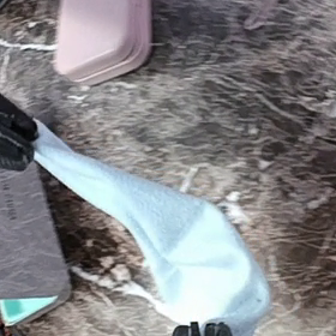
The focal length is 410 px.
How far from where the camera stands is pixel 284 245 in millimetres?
207

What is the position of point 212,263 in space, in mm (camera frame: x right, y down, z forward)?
(12, 26, 111)

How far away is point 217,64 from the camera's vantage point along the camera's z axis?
255 millimetres

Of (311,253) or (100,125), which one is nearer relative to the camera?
(311,253)

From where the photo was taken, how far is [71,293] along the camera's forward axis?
0.272 metres

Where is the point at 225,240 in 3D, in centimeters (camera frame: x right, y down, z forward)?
(1.5, 2.0, 11.1)

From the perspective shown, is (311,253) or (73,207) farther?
(73,207)

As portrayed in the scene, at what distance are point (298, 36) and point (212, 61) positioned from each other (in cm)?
5.7

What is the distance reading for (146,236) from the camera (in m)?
0.116

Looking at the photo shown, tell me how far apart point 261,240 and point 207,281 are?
11.2 cm

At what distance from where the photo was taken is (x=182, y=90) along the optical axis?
0.867ft

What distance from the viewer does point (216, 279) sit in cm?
10.9

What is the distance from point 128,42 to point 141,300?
0.167 meters

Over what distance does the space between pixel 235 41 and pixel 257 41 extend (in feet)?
0.050

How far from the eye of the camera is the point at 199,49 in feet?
0.870

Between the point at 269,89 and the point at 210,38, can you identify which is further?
the point at 210,38

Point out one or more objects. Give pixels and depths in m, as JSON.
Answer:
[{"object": "light blue cloth", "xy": [189, 251], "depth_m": 0.114}]

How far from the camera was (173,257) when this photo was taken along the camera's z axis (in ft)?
0.375
